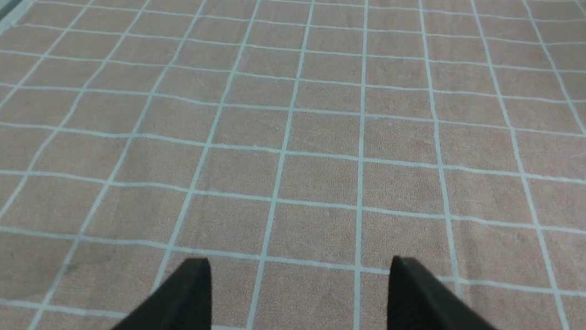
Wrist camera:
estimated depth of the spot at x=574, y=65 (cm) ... 40
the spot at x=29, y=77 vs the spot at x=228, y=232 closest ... spot at x=228, y=232
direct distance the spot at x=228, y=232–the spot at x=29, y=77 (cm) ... 20
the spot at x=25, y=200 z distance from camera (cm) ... 28
